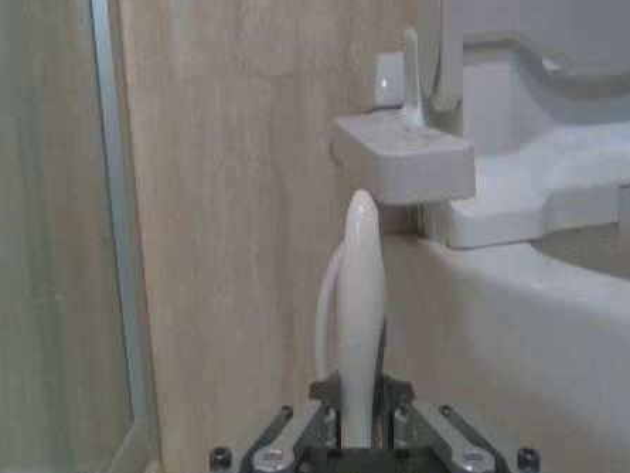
The spot at [341, 95] further away than the spot at [395, 397]? -> Yes
The spot at [524, 189] further away than the spot at [306, 94]? -> No
The spot at [290, 208] further away than the spot at [574, 95]? -> Yes
i need the depth for the spot at [37, 252]
Answer in centimeters. -> In camera coordinates, the spot at [37, 252] has a depth of 70.6 centimetres.
I need the actual distance from the spot at [341, 95] to the spot at [37, 252], not the on-screen one. Answer in centimeters. -> The distance separating the spot at [341, 95] and the spot at [37, 252] is roughly 50.6 centimetres.
